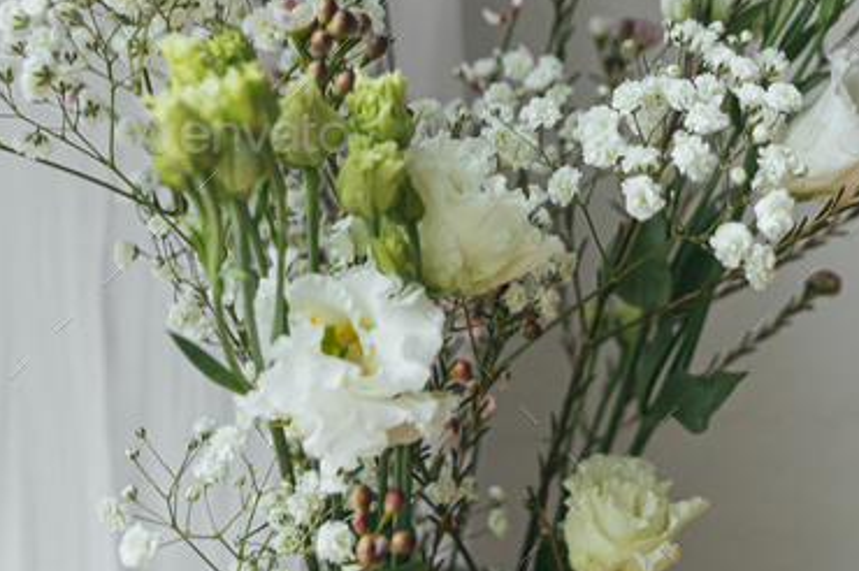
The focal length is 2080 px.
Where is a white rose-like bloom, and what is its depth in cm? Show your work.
Pixel: (354, 367)
Edges: (326, 472), (379, 270)
Apparent span = √((379 - 326)² + (472 - 270)²) = 209 px
Real span ≈ 6.0 cm
Distance = focal length × real span / apparent span = 2080 × 6.0 / 209 = 59.7 cm
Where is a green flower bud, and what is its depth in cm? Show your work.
Pixel: (212, 114)
Edges: (217, 31), (217, 193)
Apparent span = 193 - 31 = 162 px
Real span ≈ 4.6 cm
Distance = focal length × real span / apparent span = 2080 × 4.6 / 162 = 59.1 cm
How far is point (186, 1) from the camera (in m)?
0.648
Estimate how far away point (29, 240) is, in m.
0.716
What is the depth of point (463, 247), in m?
0.623
